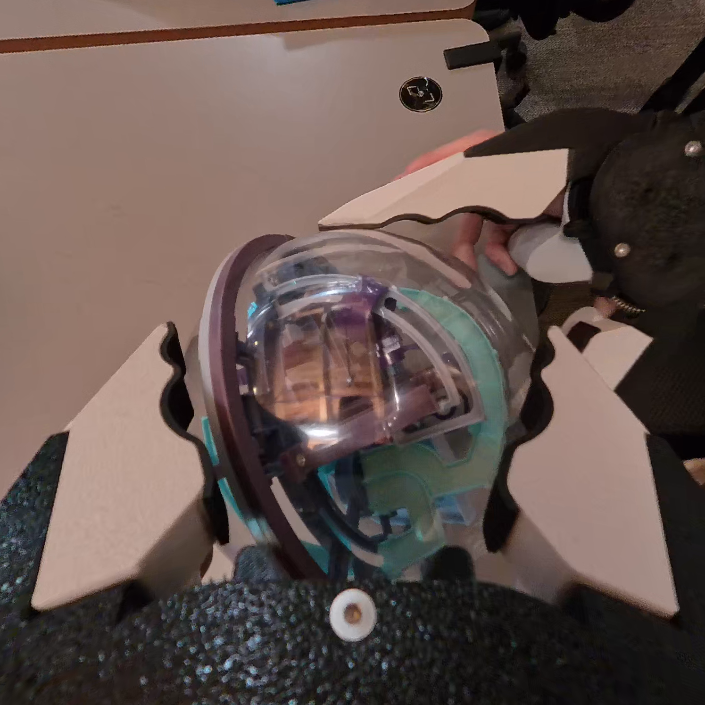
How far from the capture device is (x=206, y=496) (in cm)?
7.0

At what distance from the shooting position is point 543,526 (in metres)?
0.06

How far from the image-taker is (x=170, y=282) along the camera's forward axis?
0.929 feet

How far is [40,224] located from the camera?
0.30 metres

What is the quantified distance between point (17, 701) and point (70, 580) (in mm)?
14

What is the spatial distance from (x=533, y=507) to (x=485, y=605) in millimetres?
23

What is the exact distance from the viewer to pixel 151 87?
323mm

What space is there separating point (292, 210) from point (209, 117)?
11.3 centimetres

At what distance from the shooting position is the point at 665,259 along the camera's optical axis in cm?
15.6

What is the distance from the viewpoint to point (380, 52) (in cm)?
32.4

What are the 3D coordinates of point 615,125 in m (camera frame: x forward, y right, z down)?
(0.147, 0.102, -0.088)

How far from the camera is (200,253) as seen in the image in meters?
0.29

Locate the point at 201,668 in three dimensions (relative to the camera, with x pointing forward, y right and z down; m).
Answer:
(0.045, -0.018, 0.038)

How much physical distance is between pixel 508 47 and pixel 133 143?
1347 millimetres

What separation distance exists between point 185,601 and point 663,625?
66mm

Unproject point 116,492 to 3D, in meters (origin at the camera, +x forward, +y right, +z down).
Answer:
(0.070, -0.043, 0.026)

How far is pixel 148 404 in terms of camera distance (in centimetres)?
9.0
